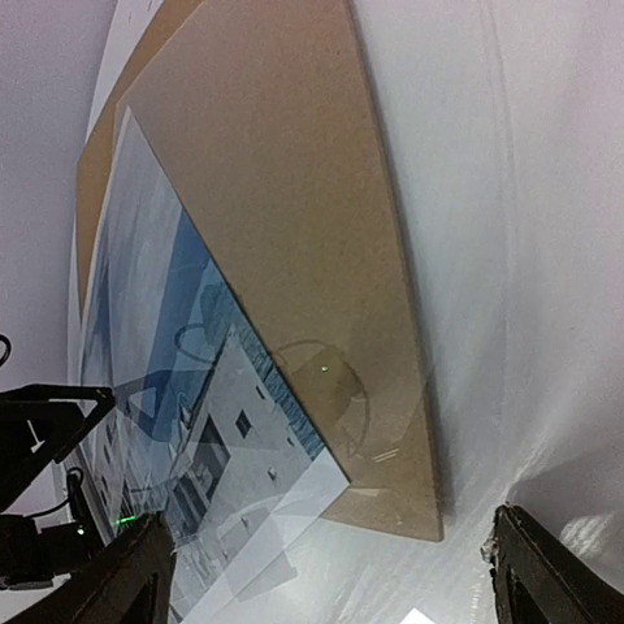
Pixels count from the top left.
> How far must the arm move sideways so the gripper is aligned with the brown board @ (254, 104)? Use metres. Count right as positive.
-0.029
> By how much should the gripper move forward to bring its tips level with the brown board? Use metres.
0.120
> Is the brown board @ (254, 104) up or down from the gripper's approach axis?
up
